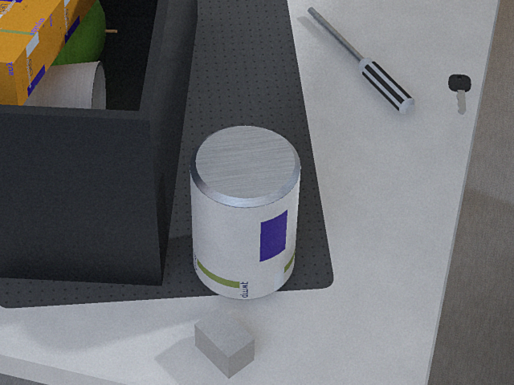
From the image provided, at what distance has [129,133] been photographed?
0.714 metres

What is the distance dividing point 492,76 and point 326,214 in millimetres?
1515

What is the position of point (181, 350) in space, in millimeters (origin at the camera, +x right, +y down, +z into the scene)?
(-53, 109, 797)

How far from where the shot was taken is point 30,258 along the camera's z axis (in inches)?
32.12

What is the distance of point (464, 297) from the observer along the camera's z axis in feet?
6.395

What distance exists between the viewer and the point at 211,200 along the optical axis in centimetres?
75.0

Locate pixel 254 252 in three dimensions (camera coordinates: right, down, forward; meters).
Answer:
(-0.002, 0.041, 0.780)

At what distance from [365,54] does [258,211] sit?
30.1cm

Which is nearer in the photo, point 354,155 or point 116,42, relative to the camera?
point 354,155

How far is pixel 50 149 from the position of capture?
0.729 m

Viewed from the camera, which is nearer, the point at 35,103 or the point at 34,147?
the point at 34,147

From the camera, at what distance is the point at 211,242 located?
783 mm

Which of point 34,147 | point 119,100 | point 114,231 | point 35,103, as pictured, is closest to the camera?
point 34,147

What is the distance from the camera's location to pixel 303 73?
3.230 feet

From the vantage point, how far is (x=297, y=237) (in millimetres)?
864

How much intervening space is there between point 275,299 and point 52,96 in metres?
0.228

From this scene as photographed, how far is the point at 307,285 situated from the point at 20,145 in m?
0.236
